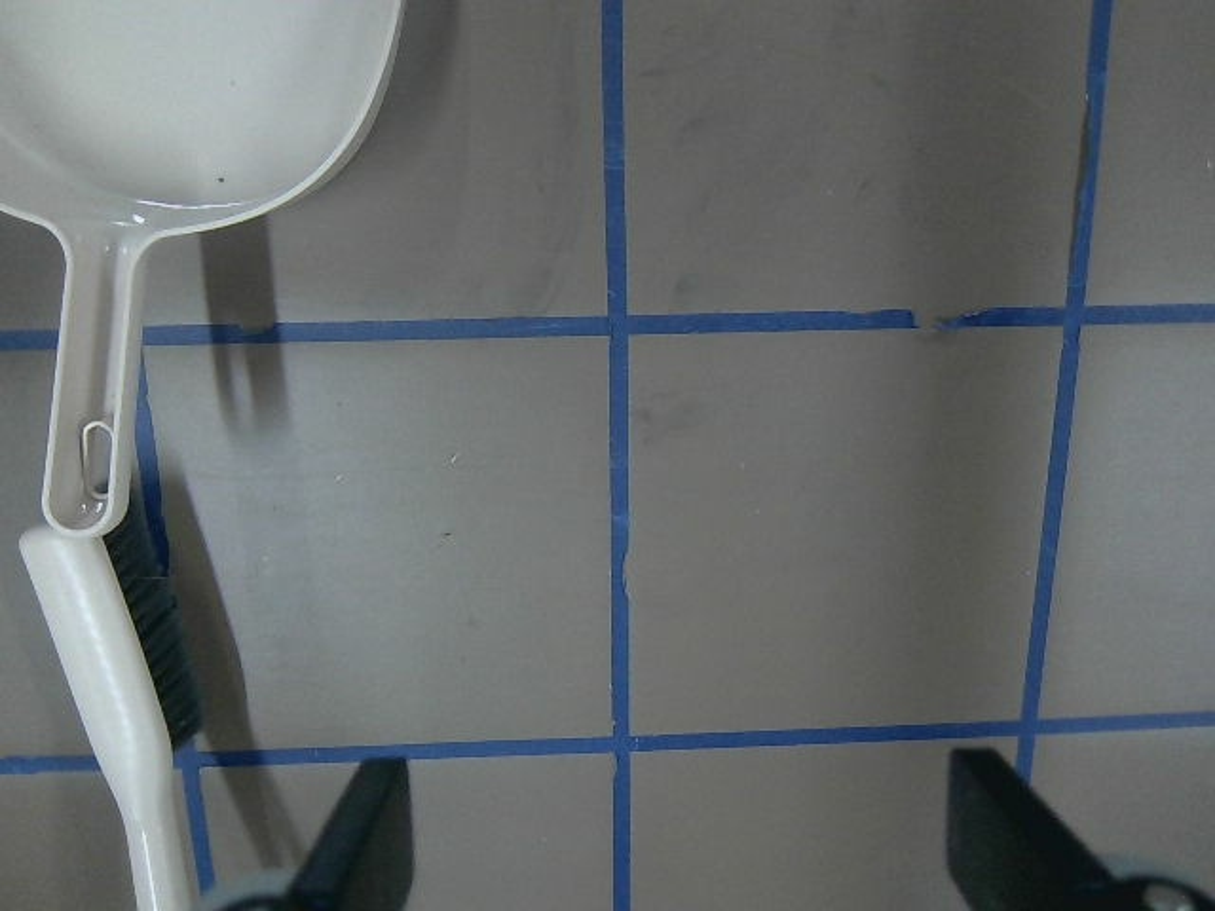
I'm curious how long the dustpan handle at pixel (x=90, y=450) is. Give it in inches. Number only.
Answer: 5.1
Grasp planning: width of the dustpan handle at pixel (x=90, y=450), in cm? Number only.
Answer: 3.2
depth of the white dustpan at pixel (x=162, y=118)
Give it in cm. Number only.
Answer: 41.4
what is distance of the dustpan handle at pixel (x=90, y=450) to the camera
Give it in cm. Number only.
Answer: 37.4
